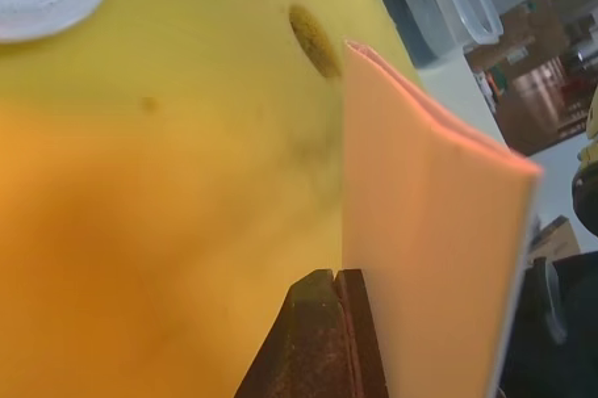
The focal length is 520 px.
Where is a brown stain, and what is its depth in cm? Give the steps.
Location: (312, 37)
Edges: (291, 7), (338, 77)
Apparent span = √((338 - 291)² + (77 - 7)²) = 84 px
True span ≈ 4.0 cm
Depth = focal length × true span / apparent span = 520 × 4.0 / 84 = 24.8 cm
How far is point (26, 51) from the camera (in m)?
0.127
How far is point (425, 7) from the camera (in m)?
0.420
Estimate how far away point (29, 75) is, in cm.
12.5
